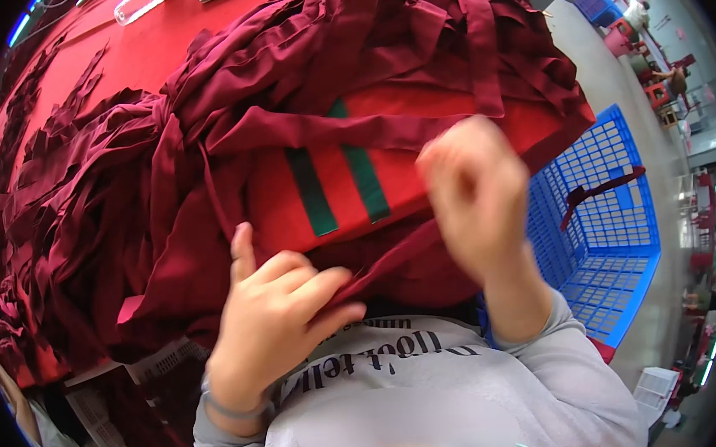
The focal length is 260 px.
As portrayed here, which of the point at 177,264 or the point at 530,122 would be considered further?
the point at 530,122

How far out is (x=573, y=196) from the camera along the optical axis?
3.480 ft

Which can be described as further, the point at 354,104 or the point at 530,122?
the point at 530,122

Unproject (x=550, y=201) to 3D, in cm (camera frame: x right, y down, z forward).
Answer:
(99.2, -12.1, 106.5)

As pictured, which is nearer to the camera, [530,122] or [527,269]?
[527,269]

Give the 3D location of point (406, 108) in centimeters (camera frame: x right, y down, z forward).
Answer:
(5.3, -12.7, 26.4)

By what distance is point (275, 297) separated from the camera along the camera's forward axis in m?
0.16

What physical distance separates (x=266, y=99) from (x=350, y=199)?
0.425ft

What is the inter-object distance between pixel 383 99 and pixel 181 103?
0.21 m

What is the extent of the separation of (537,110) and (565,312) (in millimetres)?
283

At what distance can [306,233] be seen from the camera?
240mm

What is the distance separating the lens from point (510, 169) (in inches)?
5.28

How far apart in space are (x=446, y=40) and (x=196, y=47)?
13.14 inches

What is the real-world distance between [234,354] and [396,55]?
34.0 cm

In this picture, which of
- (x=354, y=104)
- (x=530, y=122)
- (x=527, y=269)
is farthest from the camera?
(x=530, y=122)

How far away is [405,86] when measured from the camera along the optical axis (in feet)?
0.86

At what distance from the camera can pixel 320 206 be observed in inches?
9.60

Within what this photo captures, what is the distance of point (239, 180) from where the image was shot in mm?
221

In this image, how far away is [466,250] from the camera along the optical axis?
5.95 inches

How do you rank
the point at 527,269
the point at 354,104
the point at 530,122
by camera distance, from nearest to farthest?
1. the point at 527,269
2. the point at 354,104
3. the point at 530,122

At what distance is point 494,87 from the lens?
272 mm

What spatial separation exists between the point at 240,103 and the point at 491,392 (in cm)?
34.2

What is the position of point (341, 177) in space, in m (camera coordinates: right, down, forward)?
(-0.016, -0.045, 0.248)
